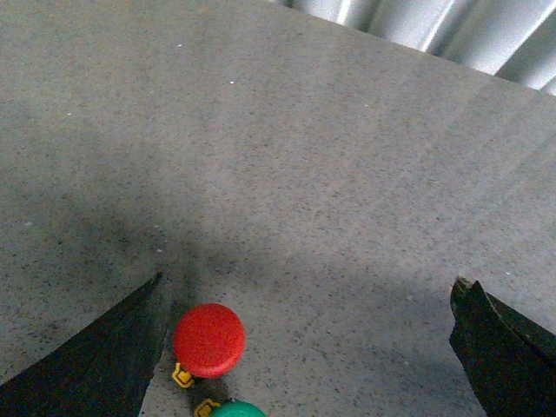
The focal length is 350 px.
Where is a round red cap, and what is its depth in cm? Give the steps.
Position in the image: (209, 336)
Edge pixels: (209, 304), (209, 377)
Size in pixels = 377 - 304 = 73 px
True size ~ 3.7 cm
Distance from the camera = focal length * true size / size in pixels = 350 * 3.7 / 73 = 17.7 cm
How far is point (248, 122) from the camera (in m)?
0.37
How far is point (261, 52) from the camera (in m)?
0.45
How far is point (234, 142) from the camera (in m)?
0.35
